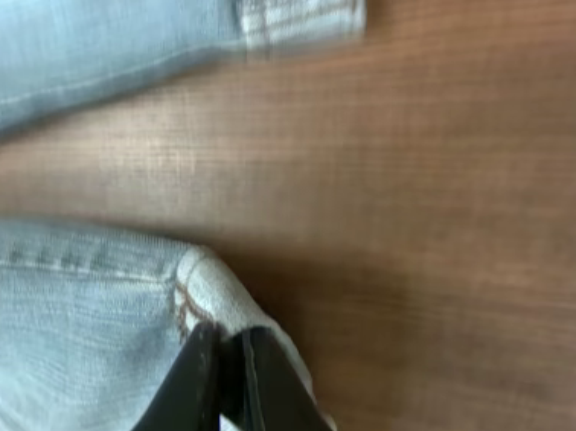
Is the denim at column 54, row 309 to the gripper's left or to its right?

Left

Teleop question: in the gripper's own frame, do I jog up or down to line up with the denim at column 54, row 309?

Down

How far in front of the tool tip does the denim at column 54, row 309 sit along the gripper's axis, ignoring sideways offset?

57 millimeters

